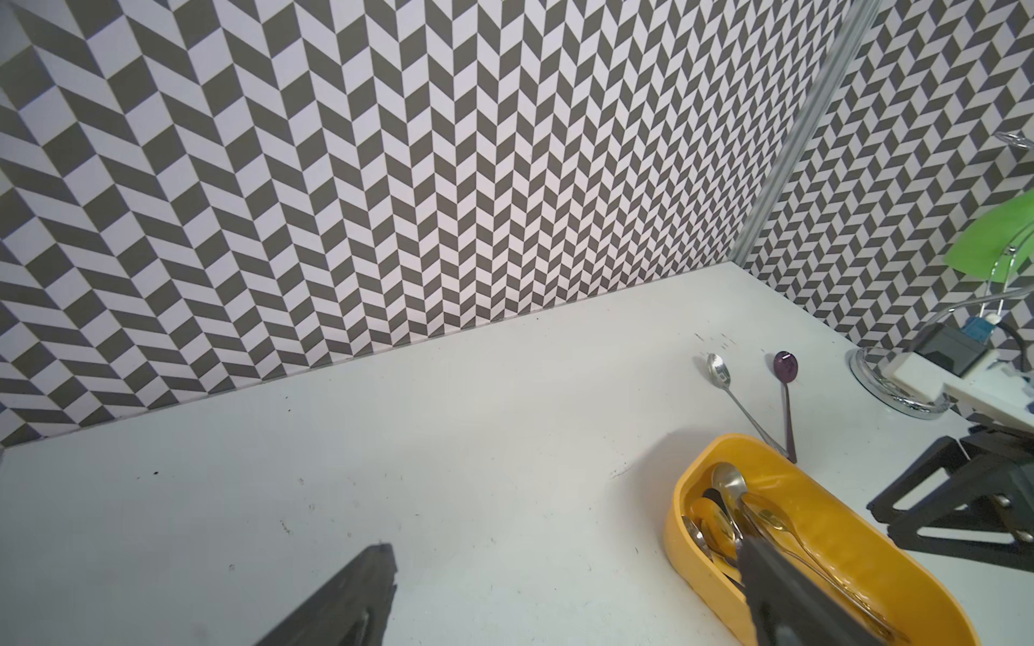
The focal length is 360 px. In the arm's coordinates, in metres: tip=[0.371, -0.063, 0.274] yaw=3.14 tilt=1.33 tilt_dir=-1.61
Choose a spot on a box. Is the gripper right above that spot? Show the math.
Box: at (689, 555)
Where the gripper would land: below the image
Offset right in the image ≈ 0.165 m
Offset up in the image ≈ 0.090 m
Image right, in the arm's axes = (cos(yaw), sin(yaw)) = (cos(3.14), sin(3.14)) = (-1.000, 0.002)
Image up, in the arm's axes = (-sin(yaw), cos(yaw)) = (-0.002, -1.000)
Move = offset right · image right + offset up · image up = 0.165 · (-1.000, 0.002) + 0.090 · (-0.002, -1.000) = (-0.165, -0.090) m
Goal = tip + move = (0.371, -0.063) + (-0.165, -0.090) = (0.206, -0.153) m
Distance to move = √((-0.165)² + (-0.090)²) = 0.188 m
Lined up (within 0.02 m)? 0.188 ≥ 0.02, so no
